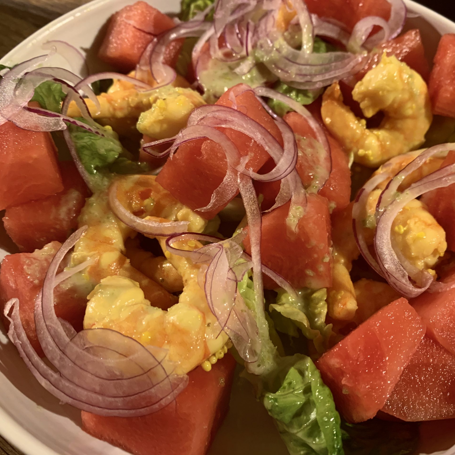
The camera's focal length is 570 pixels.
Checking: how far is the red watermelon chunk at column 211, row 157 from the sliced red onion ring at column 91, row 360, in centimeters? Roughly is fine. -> 7 centimeters
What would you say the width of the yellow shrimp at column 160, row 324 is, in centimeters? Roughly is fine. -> 4 centimeters
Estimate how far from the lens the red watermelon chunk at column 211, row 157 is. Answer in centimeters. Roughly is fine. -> 19 centimeters
